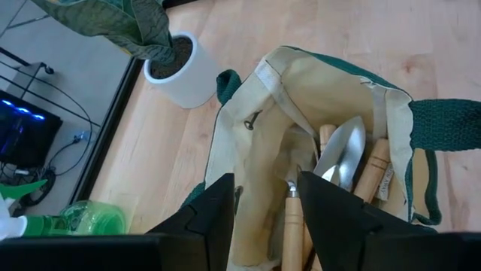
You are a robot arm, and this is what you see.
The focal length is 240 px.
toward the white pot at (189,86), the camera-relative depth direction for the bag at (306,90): farther
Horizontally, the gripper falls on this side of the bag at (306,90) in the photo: left
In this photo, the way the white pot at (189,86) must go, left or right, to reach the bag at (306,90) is right.
